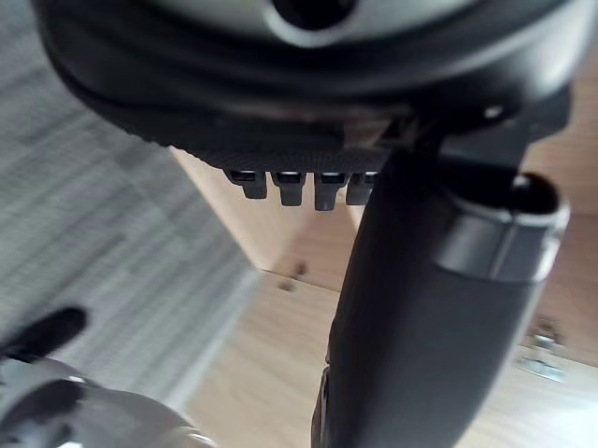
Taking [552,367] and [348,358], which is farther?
[552,367]

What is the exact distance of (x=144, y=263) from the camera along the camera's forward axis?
0.651 meters

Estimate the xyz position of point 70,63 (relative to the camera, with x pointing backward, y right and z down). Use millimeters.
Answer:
(-41, -36, -26)

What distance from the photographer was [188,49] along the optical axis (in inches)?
1.46

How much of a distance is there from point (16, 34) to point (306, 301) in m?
0.752

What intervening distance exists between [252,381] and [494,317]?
0.720 meters

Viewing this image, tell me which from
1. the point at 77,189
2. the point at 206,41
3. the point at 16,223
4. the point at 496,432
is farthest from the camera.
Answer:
the point at 77,189

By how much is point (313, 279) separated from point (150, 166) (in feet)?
1.567

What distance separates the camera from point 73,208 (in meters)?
0.541

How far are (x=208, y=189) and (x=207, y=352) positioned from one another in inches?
18.51

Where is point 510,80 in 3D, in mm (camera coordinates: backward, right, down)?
(-38, 27, -22)

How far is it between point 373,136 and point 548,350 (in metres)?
0.582

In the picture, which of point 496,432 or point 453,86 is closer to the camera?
point 453,86

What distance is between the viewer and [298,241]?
881 mm

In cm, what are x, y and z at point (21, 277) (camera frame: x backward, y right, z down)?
(-49.5, -52.2, 6.9)

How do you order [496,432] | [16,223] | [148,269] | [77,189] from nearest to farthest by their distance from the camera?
1. [496,432]
2. [16,223]
3. [77,189]
4. [148,269]

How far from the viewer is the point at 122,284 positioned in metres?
0.623

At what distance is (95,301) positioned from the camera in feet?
1.930

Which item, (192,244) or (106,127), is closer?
(106,127)

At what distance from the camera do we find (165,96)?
42mm

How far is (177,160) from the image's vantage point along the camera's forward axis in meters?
0.677

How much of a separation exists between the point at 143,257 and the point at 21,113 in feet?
1.091

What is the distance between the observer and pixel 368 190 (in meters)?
0.117
